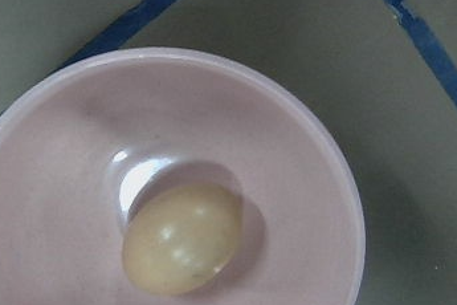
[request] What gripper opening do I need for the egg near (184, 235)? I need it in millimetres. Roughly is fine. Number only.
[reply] 49
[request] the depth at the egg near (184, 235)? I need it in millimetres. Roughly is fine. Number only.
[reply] 251
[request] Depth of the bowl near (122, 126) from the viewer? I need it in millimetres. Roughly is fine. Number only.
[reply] 271
